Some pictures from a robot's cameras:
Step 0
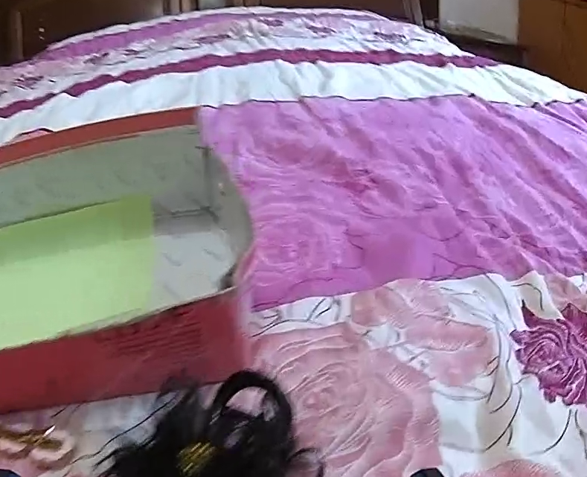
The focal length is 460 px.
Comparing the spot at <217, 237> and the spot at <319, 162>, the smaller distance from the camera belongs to the spot at <217, 237>.
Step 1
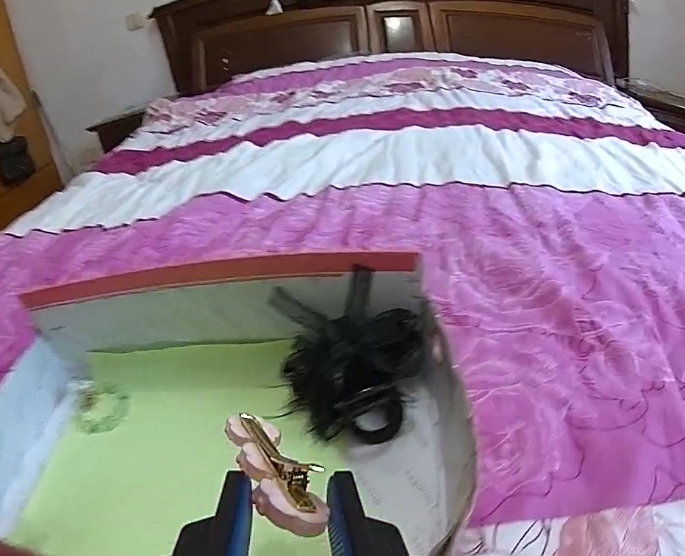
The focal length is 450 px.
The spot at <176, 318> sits 0.269 m from the camera.
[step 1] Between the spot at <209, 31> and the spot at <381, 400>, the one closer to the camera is the spot at <381, 400>.
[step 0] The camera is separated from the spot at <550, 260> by 0.296 m.
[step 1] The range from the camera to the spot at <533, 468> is 0.199 m.
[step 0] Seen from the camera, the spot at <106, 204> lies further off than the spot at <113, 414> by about 0.126 m.
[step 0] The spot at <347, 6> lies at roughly 1.767 m from the camera.
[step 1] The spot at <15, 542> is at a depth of 0.178 m.
